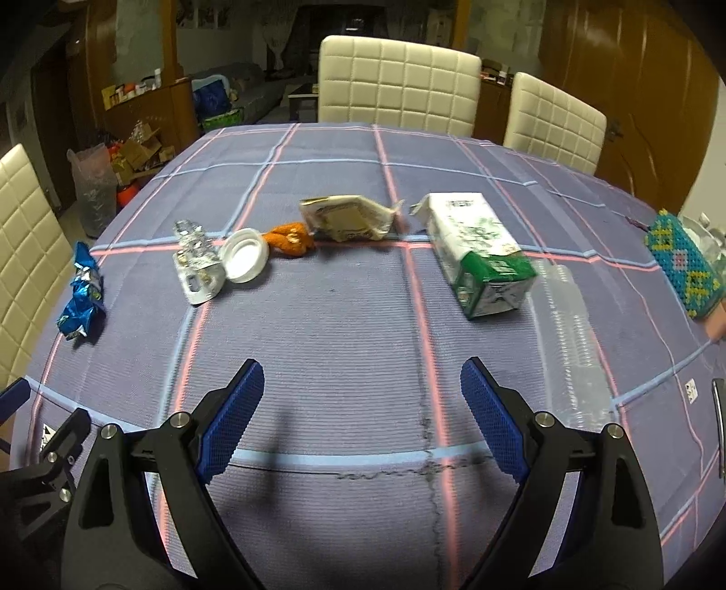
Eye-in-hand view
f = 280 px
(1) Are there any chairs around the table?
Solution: Yes, there are.
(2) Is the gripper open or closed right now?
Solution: It's open.
(3) What depth would a depth sensor at the camera report for the spot near 196,268, in cm?
Solution: ~16.3 cm
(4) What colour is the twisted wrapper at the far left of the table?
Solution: Shiny blue
(5) The spot at pixel 591,282 — depth, in cm?
Solution: ~22.5 cm
(6) What is the direct line distance between the white lid near 245,257 and the spot near 196,268, in cm?
Solution: ~3.7 cm
